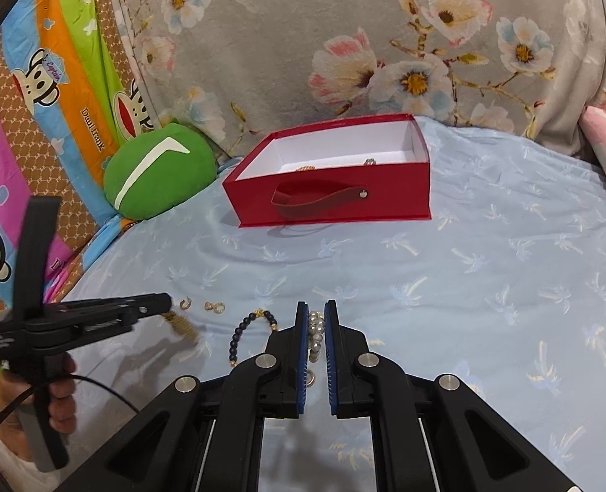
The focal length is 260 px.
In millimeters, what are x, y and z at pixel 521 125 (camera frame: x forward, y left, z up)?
(433, -553, 312)

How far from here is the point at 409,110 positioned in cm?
54.6

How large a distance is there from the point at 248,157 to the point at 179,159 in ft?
1.014

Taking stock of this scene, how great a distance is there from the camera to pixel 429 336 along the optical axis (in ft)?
0.683

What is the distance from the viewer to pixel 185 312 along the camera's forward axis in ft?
1.026

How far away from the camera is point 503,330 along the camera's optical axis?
0.599ft

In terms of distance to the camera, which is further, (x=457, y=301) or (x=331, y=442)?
(x=457, y=301)

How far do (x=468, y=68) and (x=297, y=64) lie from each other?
16.30 inches

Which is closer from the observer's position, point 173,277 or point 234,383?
point 234,383

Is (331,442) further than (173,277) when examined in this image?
No

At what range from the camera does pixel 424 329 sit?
215 mm

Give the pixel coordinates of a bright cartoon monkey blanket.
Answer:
(42,90)

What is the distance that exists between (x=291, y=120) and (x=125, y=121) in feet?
1.806

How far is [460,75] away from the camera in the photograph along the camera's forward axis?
430 millimetres

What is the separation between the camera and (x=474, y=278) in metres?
0.242

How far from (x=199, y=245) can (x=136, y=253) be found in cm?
19.2

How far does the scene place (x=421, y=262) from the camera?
285 millimetres

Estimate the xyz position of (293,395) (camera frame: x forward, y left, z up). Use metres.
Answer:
(0.068, 0.003, -0.044)
